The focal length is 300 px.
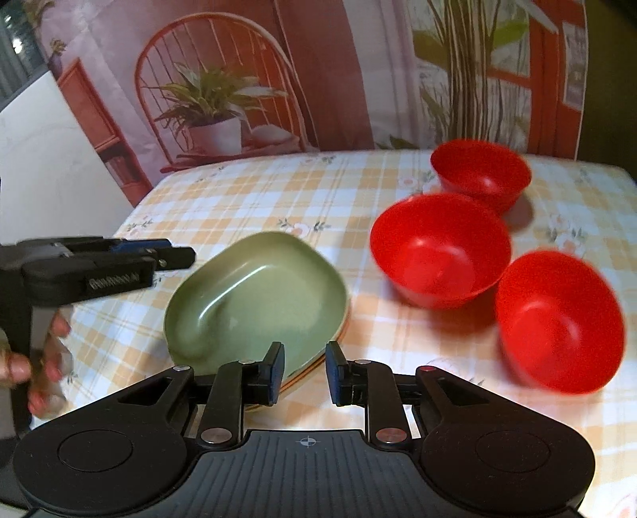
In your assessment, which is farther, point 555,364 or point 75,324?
point 75,324

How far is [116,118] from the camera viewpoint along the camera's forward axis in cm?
60.7

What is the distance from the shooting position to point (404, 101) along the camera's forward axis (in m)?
0.424

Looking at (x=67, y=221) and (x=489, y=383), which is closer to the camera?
(x=489, y=383)

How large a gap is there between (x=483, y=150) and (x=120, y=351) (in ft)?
1.667

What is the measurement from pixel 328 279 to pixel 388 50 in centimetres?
39.4

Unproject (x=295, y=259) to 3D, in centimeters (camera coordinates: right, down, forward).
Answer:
(-1.1, -1.5, 26.0)

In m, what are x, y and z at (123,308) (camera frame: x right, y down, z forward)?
(-0.250, 0.043, 0.347)

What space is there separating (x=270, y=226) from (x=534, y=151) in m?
0.465

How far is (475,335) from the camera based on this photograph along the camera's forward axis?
213mm

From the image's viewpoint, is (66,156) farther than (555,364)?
Yes

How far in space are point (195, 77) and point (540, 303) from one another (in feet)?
2.193

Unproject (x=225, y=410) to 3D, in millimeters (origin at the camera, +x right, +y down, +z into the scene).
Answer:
(-20, 32, 65)

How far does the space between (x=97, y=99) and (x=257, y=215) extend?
2.215 ft

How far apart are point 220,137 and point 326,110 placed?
0.832 feet

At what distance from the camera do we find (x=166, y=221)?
0.454 meters

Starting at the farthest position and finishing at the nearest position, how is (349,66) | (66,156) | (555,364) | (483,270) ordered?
(66,156) → (349,66) → (483,270) → (555,364)

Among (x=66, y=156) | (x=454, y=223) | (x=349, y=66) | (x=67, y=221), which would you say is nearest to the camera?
(x=454, y=223)

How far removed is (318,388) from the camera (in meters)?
0.219

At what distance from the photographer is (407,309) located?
0.809 feet

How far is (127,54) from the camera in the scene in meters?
0.438

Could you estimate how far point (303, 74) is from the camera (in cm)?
43.6

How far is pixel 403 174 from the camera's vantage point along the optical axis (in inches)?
14.66
